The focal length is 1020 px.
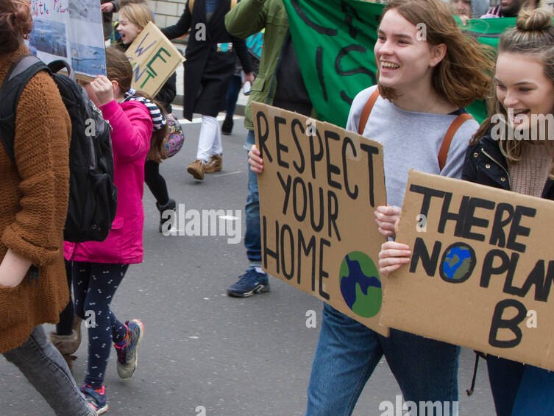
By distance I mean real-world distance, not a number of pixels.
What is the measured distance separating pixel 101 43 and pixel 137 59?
288cm

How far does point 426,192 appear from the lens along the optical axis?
2798 millimetres

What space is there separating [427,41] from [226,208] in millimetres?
5345

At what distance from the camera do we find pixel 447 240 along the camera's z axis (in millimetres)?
2808

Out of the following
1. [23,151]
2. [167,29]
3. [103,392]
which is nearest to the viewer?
[23,151]

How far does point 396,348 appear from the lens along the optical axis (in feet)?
10.2

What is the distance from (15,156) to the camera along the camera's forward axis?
3.10 m

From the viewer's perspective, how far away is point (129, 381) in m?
4.83

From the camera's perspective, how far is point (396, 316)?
2853 millimetres

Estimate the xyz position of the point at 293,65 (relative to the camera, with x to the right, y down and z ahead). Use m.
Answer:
(0.10, -0.87, 6.32)

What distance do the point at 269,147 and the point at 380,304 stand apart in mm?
737

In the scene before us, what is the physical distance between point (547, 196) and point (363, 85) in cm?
350

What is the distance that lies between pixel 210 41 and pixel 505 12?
350 cm

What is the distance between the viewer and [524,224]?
8.96 feet

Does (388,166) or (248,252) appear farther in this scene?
(248,252)

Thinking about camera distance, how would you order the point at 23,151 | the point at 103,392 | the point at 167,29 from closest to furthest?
the point at 23,151, the point at 103,392, the point at 167,29

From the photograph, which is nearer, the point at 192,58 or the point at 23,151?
the point at 23,151

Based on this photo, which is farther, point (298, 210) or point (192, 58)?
point (192, 58)

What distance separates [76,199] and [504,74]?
1.47 meters

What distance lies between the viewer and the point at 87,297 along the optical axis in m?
4.38

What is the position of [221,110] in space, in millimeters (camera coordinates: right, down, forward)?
(-539, -932, 9857)

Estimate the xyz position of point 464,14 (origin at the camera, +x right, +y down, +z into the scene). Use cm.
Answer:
(134, -139, 754)

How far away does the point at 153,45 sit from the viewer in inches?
266
